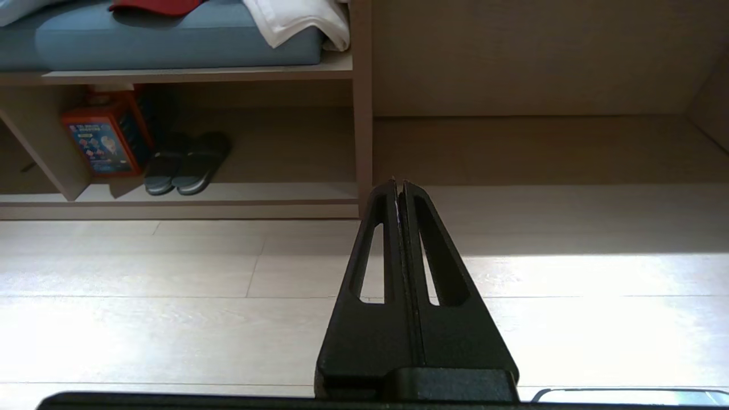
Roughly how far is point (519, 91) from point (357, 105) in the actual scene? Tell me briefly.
Looks like 0.787m.

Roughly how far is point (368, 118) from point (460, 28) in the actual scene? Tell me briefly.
Looks like 0.602m.

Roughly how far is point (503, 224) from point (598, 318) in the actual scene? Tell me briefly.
Looks like 0.314m.

